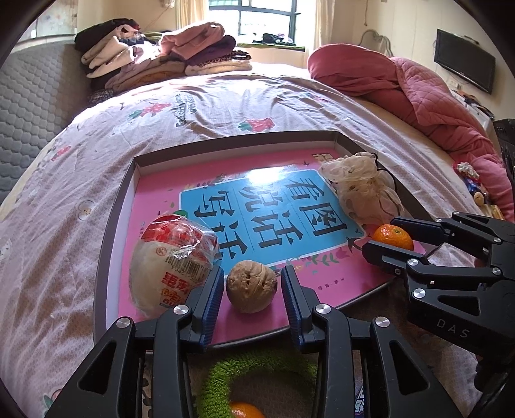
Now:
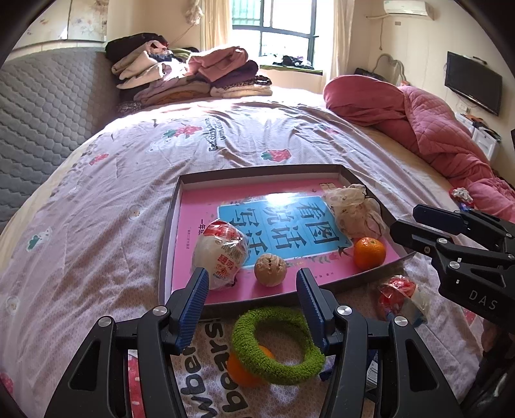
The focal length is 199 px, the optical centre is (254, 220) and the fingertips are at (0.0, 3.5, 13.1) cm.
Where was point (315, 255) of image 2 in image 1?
[317, 253]
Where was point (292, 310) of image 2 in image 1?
[289, 355]
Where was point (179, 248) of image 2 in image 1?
[127, 255]
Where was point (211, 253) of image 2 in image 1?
[150, 271]
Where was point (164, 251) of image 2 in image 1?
[101, 265]
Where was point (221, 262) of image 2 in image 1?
[167, 284]
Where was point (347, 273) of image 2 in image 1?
[363, 277]
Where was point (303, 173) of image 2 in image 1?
[290, 142]
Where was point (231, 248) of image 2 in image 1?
[182, 260]
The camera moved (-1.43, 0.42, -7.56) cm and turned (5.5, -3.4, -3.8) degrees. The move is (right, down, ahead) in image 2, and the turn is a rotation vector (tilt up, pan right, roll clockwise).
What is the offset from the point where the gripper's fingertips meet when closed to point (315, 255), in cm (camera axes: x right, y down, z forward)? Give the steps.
In image 1: (317, 253)
Lens distortion: small
Without the rotation = (317, 253) rotated by (-5.5, 3.4, 3.8) degrees = (329, 279)
Disparity in y = 279 − 255 = 24 px
Pixels from centre = 279 − 220 = 59 px
Depth = (focal length × move down − pixels from centre × move ahead) / disparity = (199 × 0.42 − 59 × (-7.56)) / 24 = (83.58 − (-446.04)) / 24 = 529.62 / 24 = 22.1 cm
Right of the camera ≈ 7.1 cm
Down from the camera ≈ 4.1 cm
From the fingertips = (right, down, depth) − fingertips = (7.1, 4.1, 22.1) − (0.0, 3.5, 13.1) = (7.1, 0.6, 9.0) cm
Between the fingers? no
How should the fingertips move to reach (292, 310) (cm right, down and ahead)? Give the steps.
In image 1: (289, 355)
Lens distortion: too large to triangulate
Depth ≈ 15.8 cm
Right of the camera ≈ 3.3 cm
Down from the camera ≈ 7.8 cm
From the fingertips = (right, down, depth) − fingertips = (3.3, 7.8, 15.8) − (0.0, 3.5, 13.1) = (3.3, 4.3, 2.7) cm
Between the fingers? no
